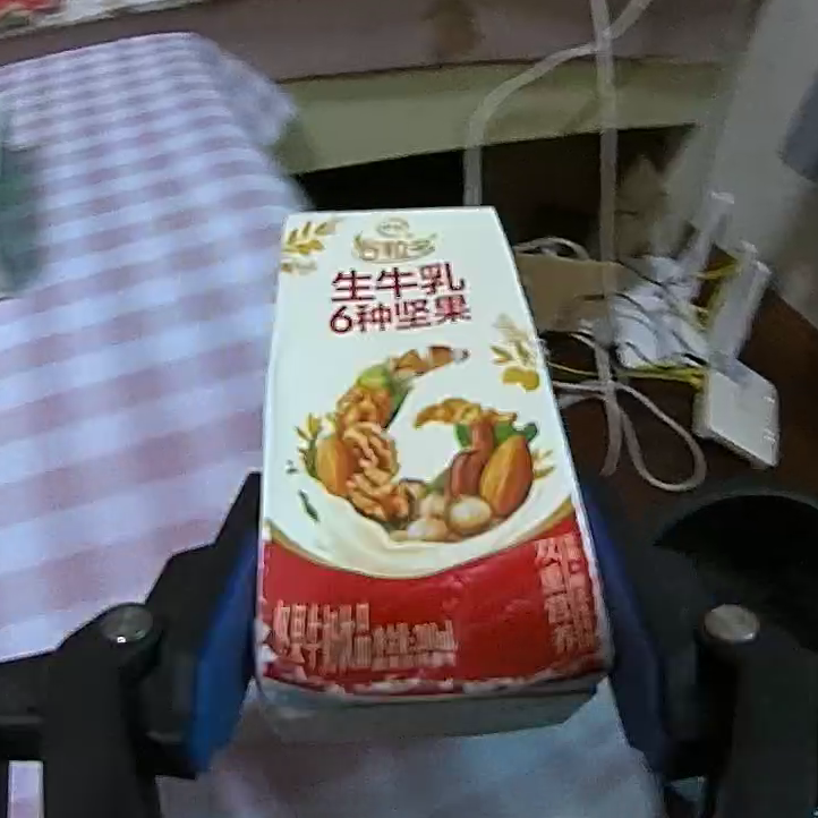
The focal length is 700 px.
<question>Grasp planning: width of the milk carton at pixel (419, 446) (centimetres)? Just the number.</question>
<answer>5.0</answer>
